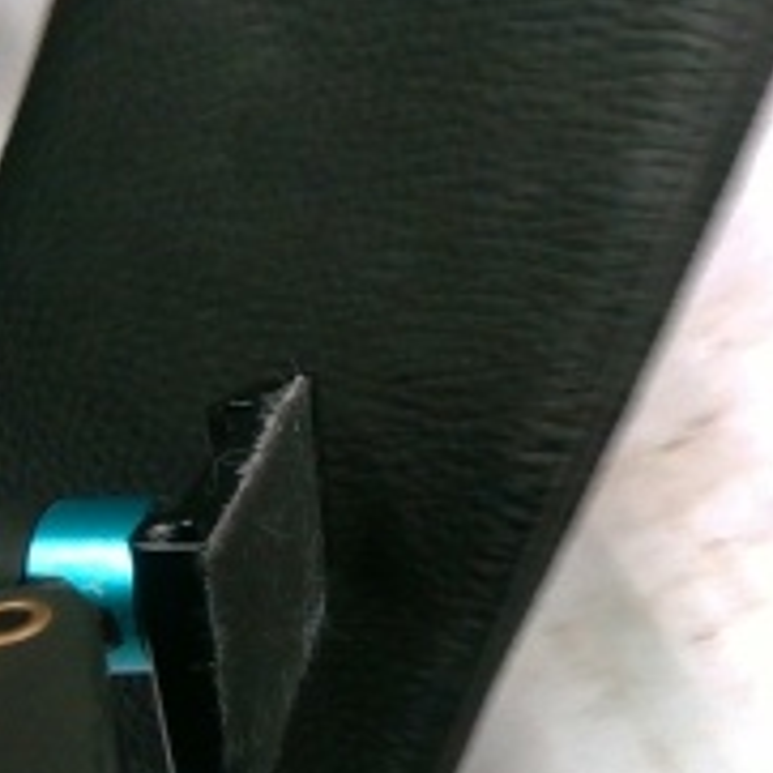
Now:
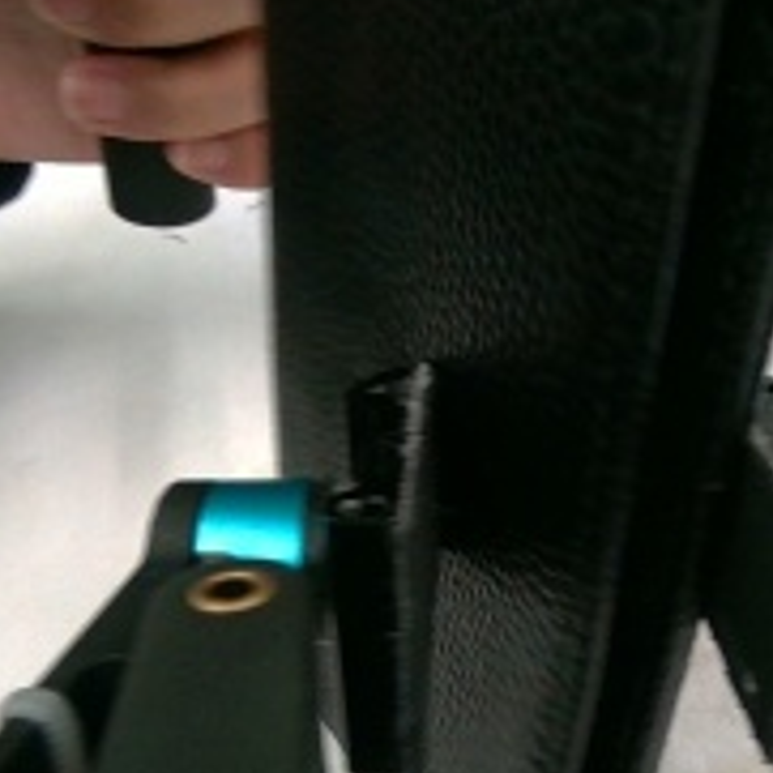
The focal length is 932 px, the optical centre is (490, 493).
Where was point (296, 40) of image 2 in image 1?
moved
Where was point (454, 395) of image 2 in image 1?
on the gripper
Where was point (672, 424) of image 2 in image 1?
moved
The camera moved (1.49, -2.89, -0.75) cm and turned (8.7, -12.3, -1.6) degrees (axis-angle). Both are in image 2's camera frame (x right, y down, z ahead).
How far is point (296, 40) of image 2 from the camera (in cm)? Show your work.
Match in image 1: it moved, so can't triangulate
Estimated depth ≈ 11.4 cm
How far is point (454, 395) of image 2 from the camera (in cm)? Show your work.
Match in image 1: it moves with the camera, so can't triangulate
Estimated depth ≈ 9.7 cm
